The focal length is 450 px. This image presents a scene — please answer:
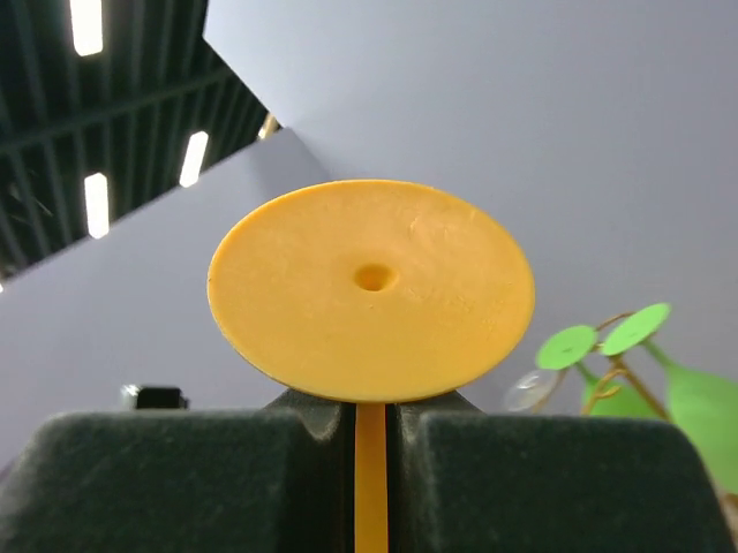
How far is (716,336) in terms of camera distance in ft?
2.157

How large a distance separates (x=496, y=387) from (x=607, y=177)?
57.9 centimetres

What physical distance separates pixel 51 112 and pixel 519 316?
9.018 ft

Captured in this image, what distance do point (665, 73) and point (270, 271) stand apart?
0.602m

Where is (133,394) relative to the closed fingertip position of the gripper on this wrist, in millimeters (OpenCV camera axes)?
(-199, 76, 220)

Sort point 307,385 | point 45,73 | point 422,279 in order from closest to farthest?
point 307,385 < point 422,279 < point 45,73

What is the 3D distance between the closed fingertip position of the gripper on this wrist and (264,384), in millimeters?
741

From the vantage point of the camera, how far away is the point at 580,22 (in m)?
0.548

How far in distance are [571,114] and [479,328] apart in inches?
24.57

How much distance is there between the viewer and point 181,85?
2572mm

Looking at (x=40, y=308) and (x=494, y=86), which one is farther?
(x=40, y=308)

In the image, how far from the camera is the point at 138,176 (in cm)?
306.4

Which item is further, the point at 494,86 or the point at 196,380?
the point at 196,380

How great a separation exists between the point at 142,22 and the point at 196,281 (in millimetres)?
1896

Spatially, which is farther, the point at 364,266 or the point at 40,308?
the point at 40,308

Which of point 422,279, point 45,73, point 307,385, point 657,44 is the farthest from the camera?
point 45,73

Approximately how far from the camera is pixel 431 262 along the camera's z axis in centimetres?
11.0

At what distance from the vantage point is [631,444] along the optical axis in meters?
0.033

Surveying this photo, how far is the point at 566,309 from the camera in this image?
80.9 centimetres

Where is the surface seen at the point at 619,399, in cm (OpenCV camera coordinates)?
(27.8, 13.3, 51.4)

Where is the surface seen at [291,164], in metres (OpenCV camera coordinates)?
(-0.188, -0.262, 0.998)

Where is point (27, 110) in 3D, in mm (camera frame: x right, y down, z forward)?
(-1616, -799, 2067)

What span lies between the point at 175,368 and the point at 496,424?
852 mm

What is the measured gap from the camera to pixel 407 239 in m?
0.116

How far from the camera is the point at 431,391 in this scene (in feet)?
0.279

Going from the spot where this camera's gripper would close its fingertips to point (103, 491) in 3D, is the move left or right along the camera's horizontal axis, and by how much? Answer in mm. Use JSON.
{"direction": "left", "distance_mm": 18}

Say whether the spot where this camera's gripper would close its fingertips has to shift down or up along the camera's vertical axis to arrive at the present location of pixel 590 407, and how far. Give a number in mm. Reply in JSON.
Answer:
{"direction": "down", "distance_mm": 125}
